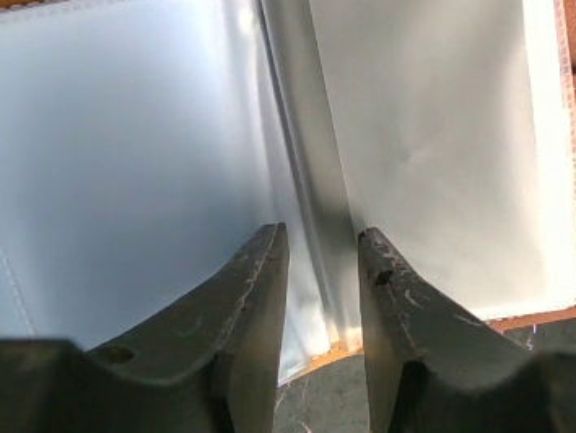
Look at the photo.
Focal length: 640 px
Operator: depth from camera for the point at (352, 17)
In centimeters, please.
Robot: 13.1
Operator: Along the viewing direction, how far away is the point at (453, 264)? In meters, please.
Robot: 0.151
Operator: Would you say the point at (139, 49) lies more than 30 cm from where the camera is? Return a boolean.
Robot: false
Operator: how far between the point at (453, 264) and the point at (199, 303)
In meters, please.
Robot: 0.075
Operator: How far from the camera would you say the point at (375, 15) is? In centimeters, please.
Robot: 13.0
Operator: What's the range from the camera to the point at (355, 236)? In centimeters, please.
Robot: 15.1
